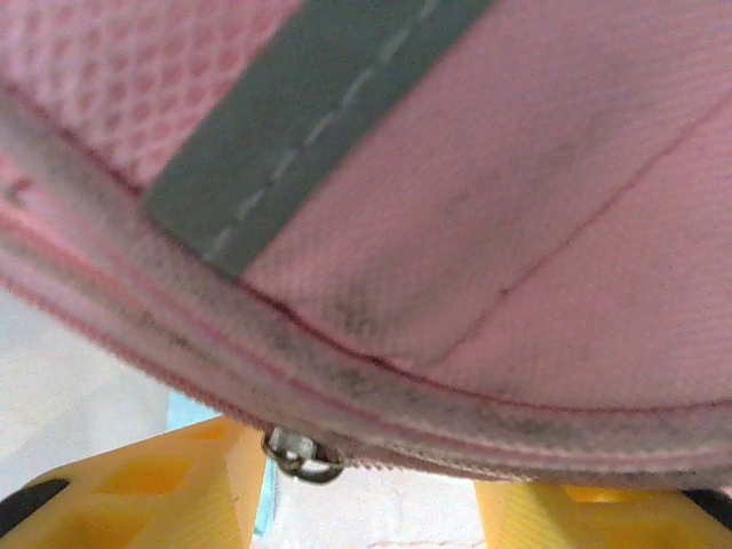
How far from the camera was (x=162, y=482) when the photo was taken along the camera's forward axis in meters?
0.073

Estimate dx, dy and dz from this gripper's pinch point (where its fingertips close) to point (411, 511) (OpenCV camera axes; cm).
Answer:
(1.9, 6.8, 9.8)

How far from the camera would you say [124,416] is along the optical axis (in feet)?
0.712

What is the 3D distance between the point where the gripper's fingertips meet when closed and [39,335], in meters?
0.194

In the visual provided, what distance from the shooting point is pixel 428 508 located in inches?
7.42

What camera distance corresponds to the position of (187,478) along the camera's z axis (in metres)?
0.066

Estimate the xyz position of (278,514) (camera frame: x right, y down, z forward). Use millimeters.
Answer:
(-41, 115, 214)

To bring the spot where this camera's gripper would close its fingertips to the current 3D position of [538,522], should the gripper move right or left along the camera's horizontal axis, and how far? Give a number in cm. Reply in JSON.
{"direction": "right", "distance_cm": 2.3}

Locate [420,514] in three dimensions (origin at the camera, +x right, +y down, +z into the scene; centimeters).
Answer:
(2.4, 10.2, 19.1)

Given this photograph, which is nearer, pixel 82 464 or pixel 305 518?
pixel 82 464

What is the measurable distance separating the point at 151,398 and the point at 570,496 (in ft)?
0.640

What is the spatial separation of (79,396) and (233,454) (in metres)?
0.189

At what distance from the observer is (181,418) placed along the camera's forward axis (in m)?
0.201

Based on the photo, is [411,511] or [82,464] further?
[411,511]

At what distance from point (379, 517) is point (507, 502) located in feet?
0.465

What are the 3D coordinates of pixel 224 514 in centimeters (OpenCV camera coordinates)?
(-2.2, 3.8, 7.2)

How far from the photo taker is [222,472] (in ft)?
0.229

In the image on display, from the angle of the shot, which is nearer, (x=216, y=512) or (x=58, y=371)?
(x=216, y=512)

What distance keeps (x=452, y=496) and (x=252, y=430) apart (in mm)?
128

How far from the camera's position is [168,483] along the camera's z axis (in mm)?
73

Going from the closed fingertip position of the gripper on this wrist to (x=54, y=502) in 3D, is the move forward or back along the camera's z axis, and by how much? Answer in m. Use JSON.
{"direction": "back", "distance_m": 0.034}

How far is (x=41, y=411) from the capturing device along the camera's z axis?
23.2 centimetres

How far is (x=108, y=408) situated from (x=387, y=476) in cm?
13.9

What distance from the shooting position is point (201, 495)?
62 millimetres

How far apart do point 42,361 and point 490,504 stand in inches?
8.82
